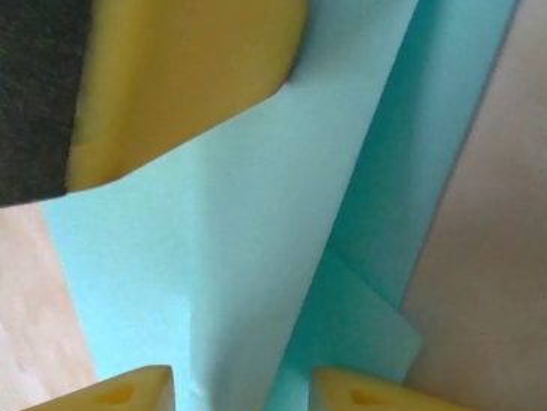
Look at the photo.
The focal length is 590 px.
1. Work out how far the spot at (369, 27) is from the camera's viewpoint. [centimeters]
Maybe 8.2 centimeters.
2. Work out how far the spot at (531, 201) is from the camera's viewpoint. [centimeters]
Maybe 7.4 centimeters.
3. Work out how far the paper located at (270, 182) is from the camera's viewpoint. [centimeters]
Maybe 9.8 centimeters.
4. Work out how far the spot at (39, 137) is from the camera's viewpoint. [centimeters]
Maybe 5.9 centimeters.
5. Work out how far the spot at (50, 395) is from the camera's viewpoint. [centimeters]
Maybe 15.9 centimeters.
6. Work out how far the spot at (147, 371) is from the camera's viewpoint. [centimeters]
Maybe 8.8 centimeters.
